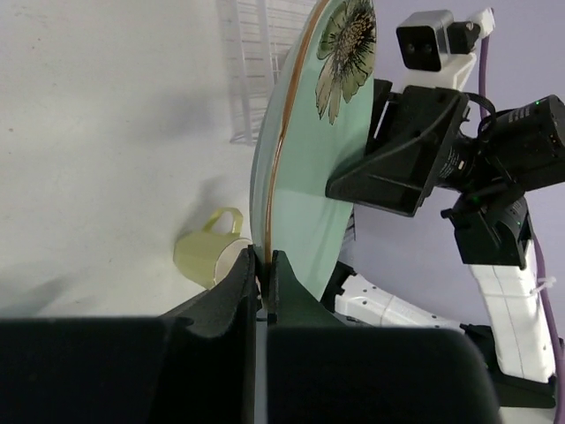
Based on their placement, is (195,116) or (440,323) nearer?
(195,116)

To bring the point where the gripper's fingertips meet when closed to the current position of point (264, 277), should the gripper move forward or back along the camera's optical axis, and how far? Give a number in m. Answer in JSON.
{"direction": "back", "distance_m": 0.041}

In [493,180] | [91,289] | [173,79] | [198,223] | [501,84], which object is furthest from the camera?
[501,84]

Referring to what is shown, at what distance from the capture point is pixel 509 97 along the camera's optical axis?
0.61 m

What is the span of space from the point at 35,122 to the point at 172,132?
0.527 feet

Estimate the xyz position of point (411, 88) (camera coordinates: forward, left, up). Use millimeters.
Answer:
(291, -111, 106)

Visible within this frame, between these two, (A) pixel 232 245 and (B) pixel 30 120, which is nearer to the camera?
(B) pixel 30 120

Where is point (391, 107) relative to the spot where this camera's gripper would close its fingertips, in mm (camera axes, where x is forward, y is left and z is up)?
(158, -104, 113)

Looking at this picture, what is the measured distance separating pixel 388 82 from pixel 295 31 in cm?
40.1

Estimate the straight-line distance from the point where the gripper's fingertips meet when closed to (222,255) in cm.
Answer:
29.1

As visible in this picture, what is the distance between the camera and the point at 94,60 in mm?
387

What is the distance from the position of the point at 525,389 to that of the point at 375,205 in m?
0.34

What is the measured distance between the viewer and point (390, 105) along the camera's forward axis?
0.31 metres

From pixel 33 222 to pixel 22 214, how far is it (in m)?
0.01

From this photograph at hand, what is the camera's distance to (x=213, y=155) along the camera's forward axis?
1.748 ft

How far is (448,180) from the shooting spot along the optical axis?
31.8 centimetres

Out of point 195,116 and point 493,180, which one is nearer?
point 493,180

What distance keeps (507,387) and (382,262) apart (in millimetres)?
479

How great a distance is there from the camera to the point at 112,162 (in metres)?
0.42

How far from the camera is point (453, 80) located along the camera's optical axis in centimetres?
27.4

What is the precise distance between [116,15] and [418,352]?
0.48 metres

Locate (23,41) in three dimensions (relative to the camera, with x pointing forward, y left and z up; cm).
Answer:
(33.6, 25.3, 16.9)

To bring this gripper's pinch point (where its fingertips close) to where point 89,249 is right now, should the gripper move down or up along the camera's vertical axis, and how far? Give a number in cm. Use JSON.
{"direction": "down", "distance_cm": 2.5}

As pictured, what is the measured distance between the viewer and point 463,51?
0.28 meters

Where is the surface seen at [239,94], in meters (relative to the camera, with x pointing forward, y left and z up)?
(0.554, 0.067, 0.193)

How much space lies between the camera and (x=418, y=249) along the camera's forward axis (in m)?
0.82

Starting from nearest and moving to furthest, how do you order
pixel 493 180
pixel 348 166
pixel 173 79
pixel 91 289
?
pixel 348 166 → pixel 493 180 → pixel 91 289 → pixel 173 79
